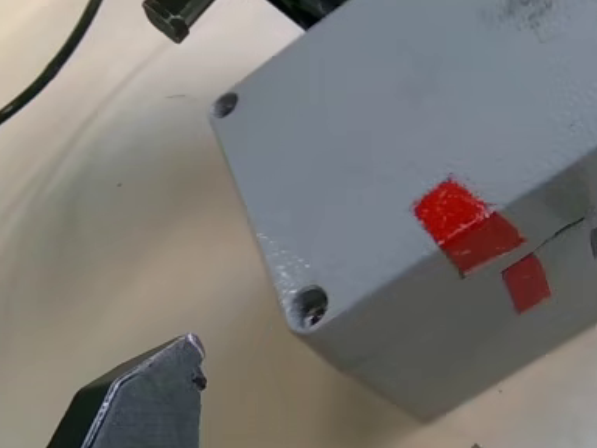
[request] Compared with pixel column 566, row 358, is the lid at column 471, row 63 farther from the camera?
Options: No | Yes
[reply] No
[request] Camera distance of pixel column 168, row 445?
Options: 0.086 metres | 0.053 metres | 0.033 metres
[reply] 0.086 metres
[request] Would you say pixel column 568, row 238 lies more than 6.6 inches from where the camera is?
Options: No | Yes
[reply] No
